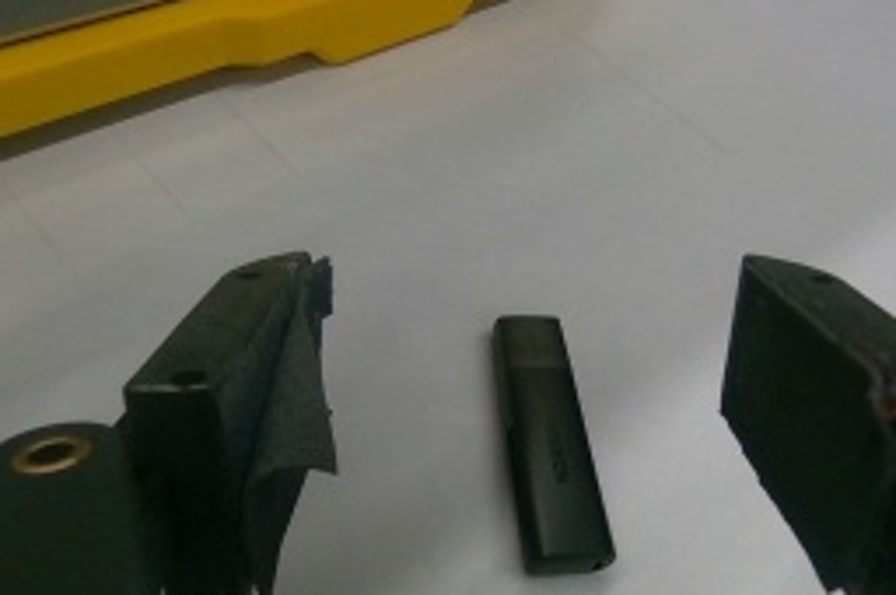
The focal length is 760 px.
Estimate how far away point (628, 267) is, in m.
0.207
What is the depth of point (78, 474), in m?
0.070
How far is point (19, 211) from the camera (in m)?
0.179
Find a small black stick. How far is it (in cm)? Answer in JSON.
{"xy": [551, 449], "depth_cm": 16.0}
